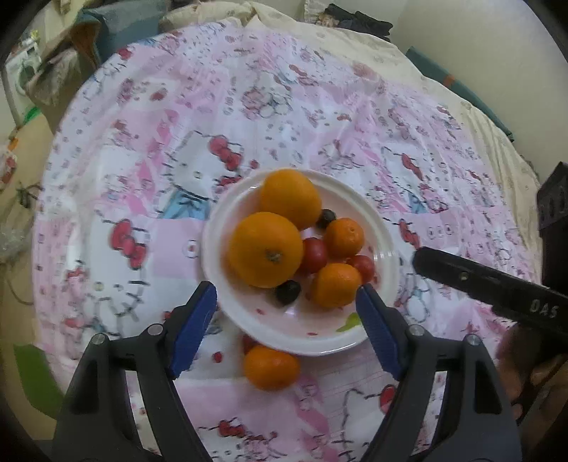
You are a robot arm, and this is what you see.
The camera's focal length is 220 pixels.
What's the depth to the red fruit @ (249, 343)?
Options: 11.1 cm | 7.5 cm | 16.3 cm
Answer:
16.3 cm
Please report the distance between the lens and pixel (377, 127).
Options: 68.6 cm | 20.8 cm | 37.7 cm | 11.4 cm
Answer:
37.7 cm
I want the one farther from the camera, the pink Hello Kitty tablecloth @ (284, 107) or the white plate @ (320, 343).
Options: the pink Hello Kitty tablecloth | the white plate
Answer:
the pink Hello Kitty tablecloth
Estimate how far from the lens pixel (318, 338) is.
Options: 4.2 cm | 2.1 cm | 16.5 cm | 8.3 cm
Answer:
16.5 cm
I need the actual distance from the white plate @ (320, 343) to the pink Hello Kitty tablecloth @ (284, 107), not the on-screen one.
Options: 60.6 cm | 32.0 cm
Answer:
32.0 cm
What is the Euclidean distance between pixel (415, 245) and pixel (162, 105)?
Options: 17.1 cm | 26.3 cm | 11.1 cm | 40.5 cm
Answer:
40.5 cm
Relative to pixel (415, 262), how far back does pixel (346, 211) sit?
Options: 12.9 cm | 23.0 cm
Answer:
12.9 cm
In terms of distance to the camera, which is greater: pixel (430, 195) or pixel (162, 105)?
Options: pixel (162, 105) | pixel (430, 195)
Answer:
pixel (430, 195)
